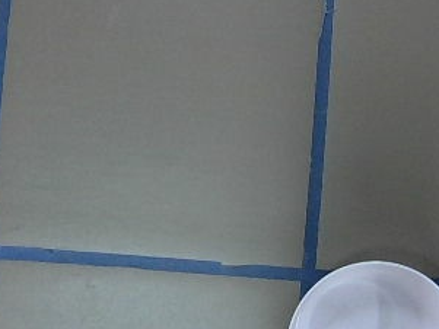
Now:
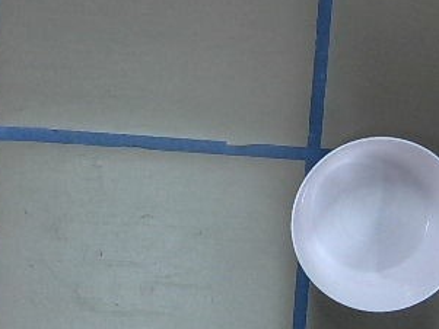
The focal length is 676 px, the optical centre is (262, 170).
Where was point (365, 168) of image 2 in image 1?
[360, 290]
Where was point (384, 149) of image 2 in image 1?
[379, 273]
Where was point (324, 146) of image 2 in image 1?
[319, 267]
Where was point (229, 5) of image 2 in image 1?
[226, 128]
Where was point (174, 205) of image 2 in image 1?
[167, 327]
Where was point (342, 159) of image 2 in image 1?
[337, 282]
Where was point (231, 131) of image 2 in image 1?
[226, 252]
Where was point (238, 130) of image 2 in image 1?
[233, 250]
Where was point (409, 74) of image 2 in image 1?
[402, 197]
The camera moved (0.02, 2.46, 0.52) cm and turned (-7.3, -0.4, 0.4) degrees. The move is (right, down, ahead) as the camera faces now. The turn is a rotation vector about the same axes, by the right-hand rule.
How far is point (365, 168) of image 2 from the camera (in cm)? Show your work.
Same point in image 1: (360, 290)
Lens distortion: small
With the camera's turn undone = (360, 290) rotated by (7.3, 0.4, -0.4) degrees = (364, 202)
Disparity in y = 202 - 168 = 34 px
Pixels from centre = 202 - 170 = 32 px
Depth = (focal length * move down - pixels from centre * move ahead) / disparity = (676 * 2.46 - 32 * 0.52) / 34 = (1662.96 - 16.64) / 34 = 1646.32 / 34 = 48.4 cm
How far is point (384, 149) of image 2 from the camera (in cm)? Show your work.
Same point in image 1: (379, 273)
Lens distortion: small
With the camera's turn undone = (379, 273) rotated by (7.3, 0.4, -0.4) degrees = (383, 185)
Disparity in y = 185 - 149 = 36 px
Pixels from centre = 185 - 170 = 15 px
Depth = (focal length * move down - pixels from centre * move ahead) / disparity = (676 * 2.46 - 15 * 0.52) / 36 = (1662.96 - 7.8) / 36 = 1655.16 / 36 = 46.0 cm
